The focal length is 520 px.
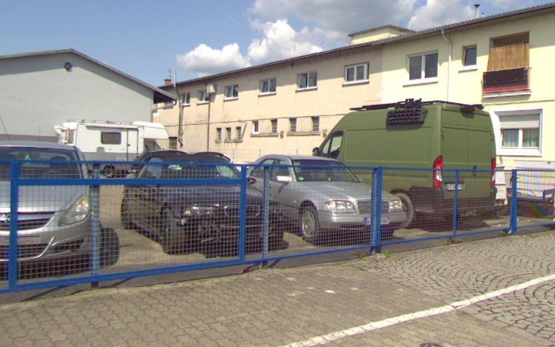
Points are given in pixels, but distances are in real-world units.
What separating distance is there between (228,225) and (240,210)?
1.09 ft

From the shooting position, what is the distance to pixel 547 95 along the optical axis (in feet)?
63.0

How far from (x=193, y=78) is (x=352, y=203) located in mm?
36101

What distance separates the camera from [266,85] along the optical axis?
36961mm

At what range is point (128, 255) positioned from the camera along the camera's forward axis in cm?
715

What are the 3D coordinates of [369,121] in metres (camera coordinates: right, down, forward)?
(2.07, -1.13, 11.56)

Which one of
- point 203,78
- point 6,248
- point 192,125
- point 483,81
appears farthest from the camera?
point 192,125

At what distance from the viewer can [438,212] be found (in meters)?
10.1

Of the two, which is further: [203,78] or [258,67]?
[203,78]

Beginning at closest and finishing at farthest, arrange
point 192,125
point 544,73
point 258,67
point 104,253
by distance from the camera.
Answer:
point 104,253 < point 544,73 < point 258,67 < point 192,125

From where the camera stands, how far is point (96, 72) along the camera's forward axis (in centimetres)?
3356

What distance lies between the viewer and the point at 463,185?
10.2 m

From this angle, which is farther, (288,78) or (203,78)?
(203,78)

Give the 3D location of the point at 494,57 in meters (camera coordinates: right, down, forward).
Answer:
(8.97, -4.62, 20.86)

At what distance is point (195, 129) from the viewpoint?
4263cm

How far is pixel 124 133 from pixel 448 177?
68.6 feet

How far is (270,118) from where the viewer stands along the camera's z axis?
1351 inches

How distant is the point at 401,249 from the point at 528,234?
3.74m

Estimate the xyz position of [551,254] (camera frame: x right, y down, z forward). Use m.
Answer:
(4.25, 1.22, 7.78)

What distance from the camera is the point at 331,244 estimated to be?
857 centimetres

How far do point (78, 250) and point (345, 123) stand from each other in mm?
7554

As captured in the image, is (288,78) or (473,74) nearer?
(473,74)

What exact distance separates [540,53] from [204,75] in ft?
86.0
